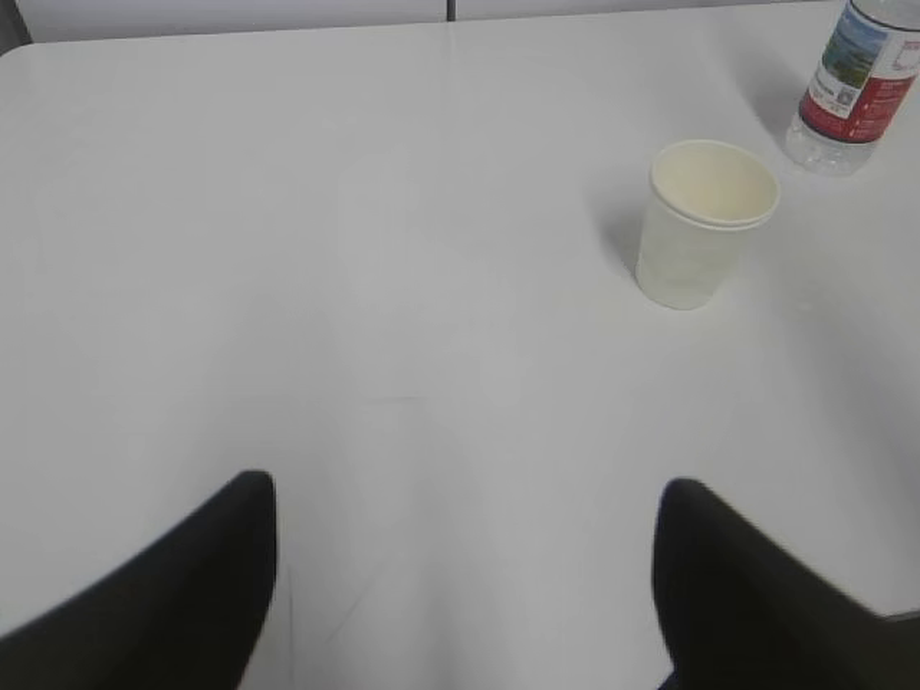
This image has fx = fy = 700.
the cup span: 10.2 centimetres
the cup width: 6.0 centimetres
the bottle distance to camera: 48.0 centimetres
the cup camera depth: 43.3 centimetres
